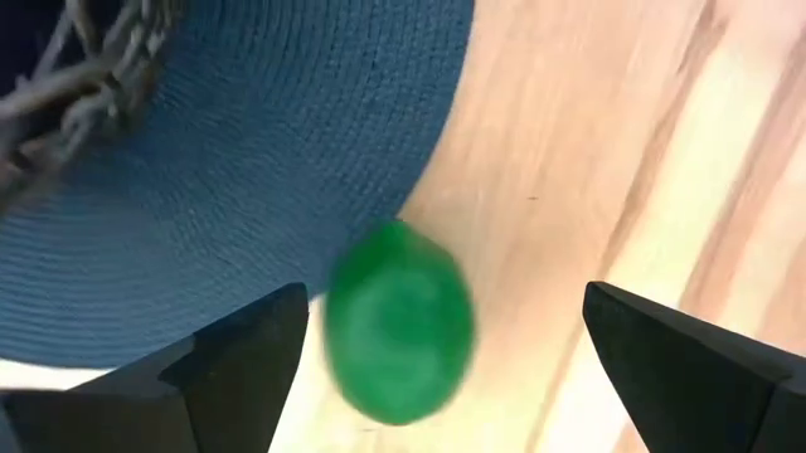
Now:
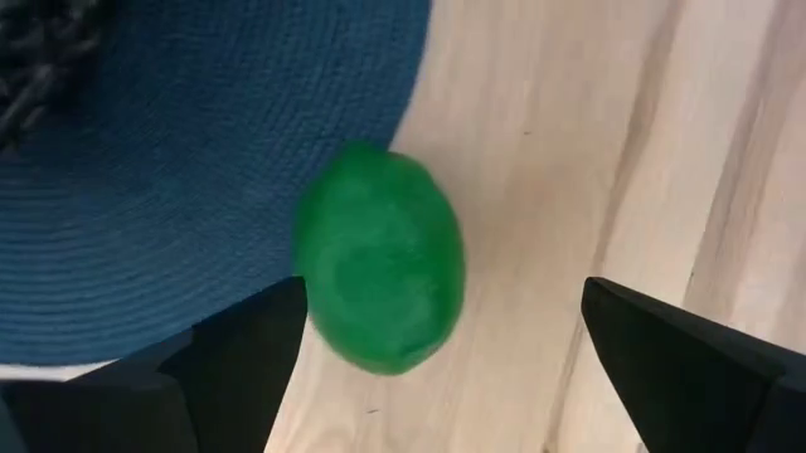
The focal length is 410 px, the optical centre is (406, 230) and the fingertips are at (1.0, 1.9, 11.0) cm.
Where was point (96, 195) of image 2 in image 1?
[124, 215]
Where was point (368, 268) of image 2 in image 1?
[385, 329]
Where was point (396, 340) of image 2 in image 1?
[400, 397]
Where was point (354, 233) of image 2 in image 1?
[376, 296]
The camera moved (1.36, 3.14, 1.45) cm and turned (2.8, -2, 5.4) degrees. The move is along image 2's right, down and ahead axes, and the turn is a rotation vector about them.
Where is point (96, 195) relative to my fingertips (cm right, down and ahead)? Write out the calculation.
Same point in image 1: (124, 215)
Lens distortion: small
Corrected for the turn = (124, 215) rotated by (-2.8, 2, -5.4) degrees = (145, 260)
Shift in y = 260 − 195 = 65 px
Pixels from centre = 260 − 230 = 30 px
Depth = (focal length × move down − pixels from centre × move ahead) ÷ shift = (410 × 3.14 − 30 × 1.45) ÷ 65 = (1287.4 − 43.5) ÷ 65 = 1243.9 ÷ 65 = 19.1 cm
Right of the camera ≈ -14.6 cm
Down from the camera ≈ -1.7 cm
From the fingertips = (right, down, depth) − fingertips = (-14.6, -1.7, 19.1) − (1.0, 1.9, 11.0) = (-15.6, -3.6, 8.1) cm
Would closing now pinch that exact spot? no
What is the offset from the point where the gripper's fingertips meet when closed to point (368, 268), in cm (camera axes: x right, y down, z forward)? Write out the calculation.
Same point in image 1: (385, 329)
Lens distortion: small
Corrected for the turn = (385, 329) rotated by (-2.8, 2, -5.4) degrees = (410, 351)
Shift in y = 351 − 268 = 83 px
Pixels from centre = 351 − 230 = 121 px
Depth = (focal length × move down − pixels from centre × move ahead) ÷ shift = (410 × 3.14 − 121 × 1.45) ÷ 83 = (1287.4 − 175.45) ÷ 83 = 1111.95 ÷ 83 = 13.4 cm
Right of the camera = (x − centre x) × depth ÷ focal length = (368 − 406) × 13.4 ÷ 410 = -1.2 cm
Down from the camera = (y − centre y) × depth ÷ focal length = (268 − 230) × 13.4 ÷ 410 = 1.2 cm
From the fingertips = (right, down, depth) − fingertips = (-1.2, 1.2, 13.4) − (1.0, 1.9, 11.0) = (-2.2, -0.7, 2.4) cm
Would closing now pinch that exact spot? no
